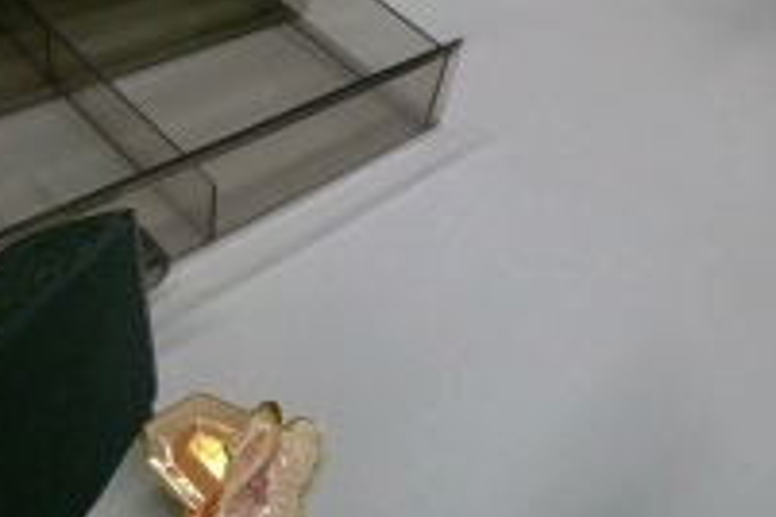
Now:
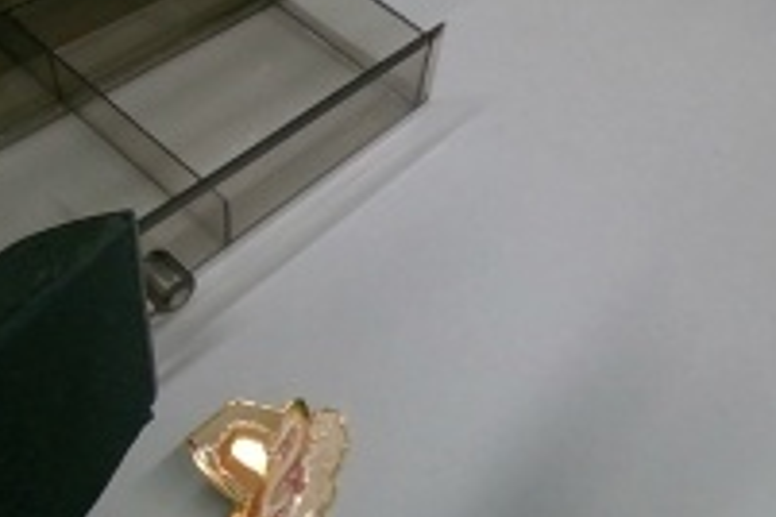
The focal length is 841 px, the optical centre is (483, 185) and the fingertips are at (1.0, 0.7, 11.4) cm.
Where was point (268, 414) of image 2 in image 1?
[234, 411]
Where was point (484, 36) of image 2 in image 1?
[497, 71]
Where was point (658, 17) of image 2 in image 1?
[672, 74]
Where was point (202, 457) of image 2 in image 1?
[156, 451]
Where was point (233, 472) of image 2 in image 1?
[188, 473]
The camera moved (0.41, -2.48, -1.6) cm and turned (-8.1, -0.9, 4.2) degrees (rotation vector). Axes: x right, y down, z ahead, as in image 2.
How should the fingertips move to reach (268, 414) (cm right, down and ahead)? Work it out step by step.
Match in image 1: (234, 411)
Lens distortion: small
Corrected for the turn = (234, 411) rotated by (8.1, 0.9, -4.2) degrees = (268, 303)
Disparity in y = 303 − 414 = -111 px
Pixels from centre = 303 − 185 = 118 px
Depth = (focal length × move down − pixels from centre × move ahead) ÷ disparity = (841 × (-2.48) − 118 × (-1.6)) ÷ (-111) = (-2085.68 − (-188.8)) ÷ (-111) = -1896.88 ÷ (-111) = 17.1 cm
Right of the camera = (x − centre x) × depth ÷ focal length = (268 − 483) × 17.1 ÷ 841 = -4.4 cm
Down from the camera = (y − centre y) × depth ÷ focal length = (414 − 185) × 17.1 ÷ 841 = 4.7 cm
From the fingertips = (right, down, depth) − fingertips = (-4.4, 4.7, 17.1) − (1.0, 0.7, 11.4) = (-5.4, 4.0, 5.7) cm
Would the fingertips close on that exact spot? no
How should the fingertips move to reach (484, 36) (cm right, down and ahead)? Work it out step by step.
Match in image 1: (497, 71)
Lens distortion: small
Corrected for the turn = (497, 71) rotated by (8.1, 0.9, -4.2) degrees = (498, -54)
Disparity in y = -54 − 36 = -90 px
Pixels from centre = -54 − 185 = -239 px
Depth = (focal length × move down − pixels from centre × move ahead) ÷ disparity = (841 × (-2.48) − (-239) × (-1.6)) ÷ (-90) = (-2085.68 − 382.4) ÷ (-90) = -2468.08 ÷ (-90) = 27.4 cm
Right of the camera = (x − centre x) × depth ÷ focal length = (484 − 483) × 27.4 ÷ 841 = 0.0 cm
Down from the camera = (y − centre y) × depth ÷ focal length = (36 − 185) × 27.4 ÷ 841 = -4.9 cm
From the fingertips = (right, down, depth) − fingertips = (0.0, -4.9, 27.4) − (1.0, 0.7, 11.4) = (-1.0, -5.6, 16.0) cm
Would the fingertips close on that exact spot? no
